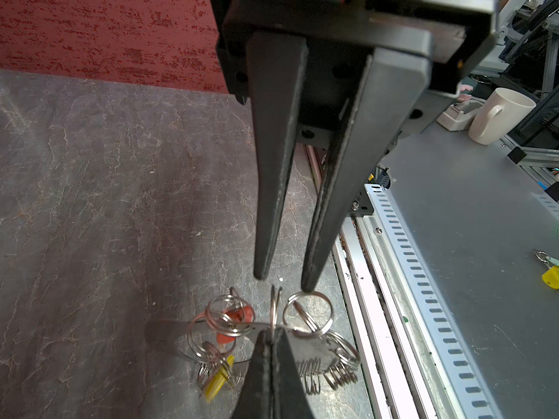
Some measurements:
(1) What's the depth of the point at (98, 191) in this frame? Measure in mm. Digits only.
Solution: 332
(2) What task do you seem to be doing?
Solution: Reaching to grasp a ringed metal item
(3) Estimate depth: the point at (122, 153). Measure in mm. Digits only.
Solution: 385
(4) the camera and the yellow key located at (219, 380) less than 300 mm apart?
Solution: Yep.
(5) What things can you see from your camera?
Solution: I can see dark gripper fingers, metal rings and coils with red and yellow pieces among them, a grey work surface, metal rails, a white mug and a red surface at the back.
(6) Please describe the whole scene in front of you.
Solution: Dark gripper fingers reach over a scuffed grey surface towards a cluster of shiny metal rings and coils, with red and yellow pieces among them. Metal rails, one edged by a strip with a row of slots, run along the right side, and beyond them is another grey surface with a white mug and a small yellow item. A mottled red surface fills the top left.
